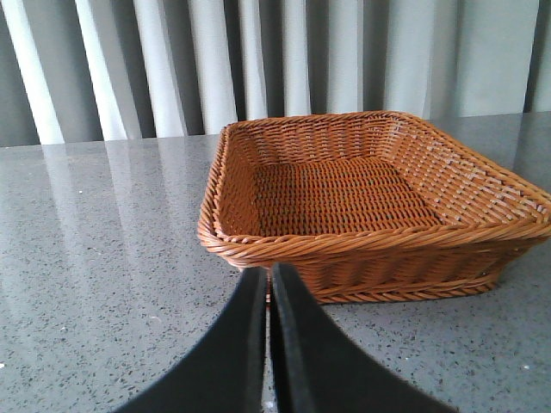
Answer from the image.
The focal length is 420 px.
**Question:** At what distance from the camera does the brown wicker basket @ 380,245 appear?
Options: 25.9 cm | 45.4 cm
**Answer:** 25.9 cm

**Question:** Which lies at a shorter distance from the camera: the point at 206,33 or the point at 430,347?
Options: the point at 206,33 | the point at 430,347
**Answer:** the point at 430,347

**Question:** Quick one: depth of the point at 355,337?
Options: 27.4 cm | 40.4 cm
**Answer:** 27.4 cm

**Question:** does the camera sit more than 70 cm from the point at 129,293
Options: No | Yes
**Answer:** No

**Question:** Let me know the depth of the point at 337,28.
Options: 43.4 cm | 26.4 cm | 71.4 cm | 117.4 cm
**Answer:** 71.4 cm

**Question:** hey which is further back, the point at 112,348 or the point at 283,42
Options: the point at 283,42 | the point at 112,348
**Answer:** the point at 283,42

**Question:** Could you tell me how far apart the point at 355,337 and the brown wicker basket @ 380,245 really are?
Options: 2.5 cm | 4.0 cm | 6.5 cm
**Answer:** 6.5 cm

